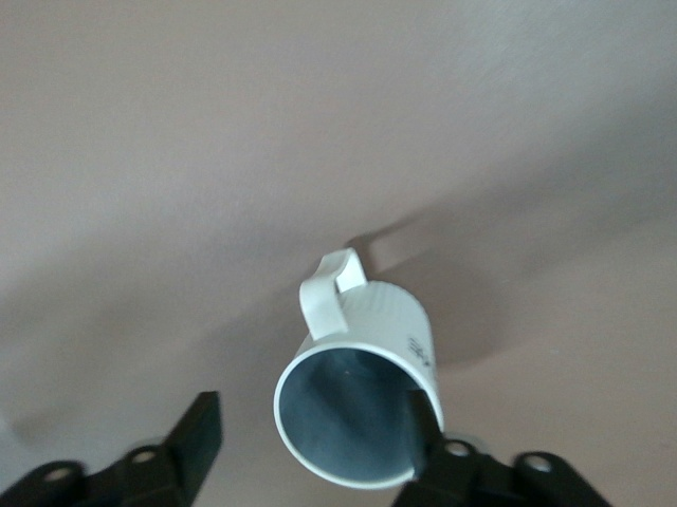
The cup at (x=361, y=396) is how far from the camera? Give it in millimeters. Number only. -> 251
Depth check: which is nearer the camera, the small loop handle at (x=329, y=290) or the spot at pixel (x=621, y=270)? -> small loop handle at (x=329, y=290)
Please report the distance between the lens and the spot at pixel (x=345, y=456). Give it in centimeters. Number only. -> 20.7
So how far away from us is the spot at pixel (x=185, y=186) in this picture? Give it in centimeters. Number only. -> 29.3
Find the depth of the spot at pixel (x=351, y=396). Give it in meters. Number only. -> 0.250
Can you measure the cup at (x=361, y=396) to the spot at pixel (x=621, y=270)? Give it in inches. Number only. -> 7.3
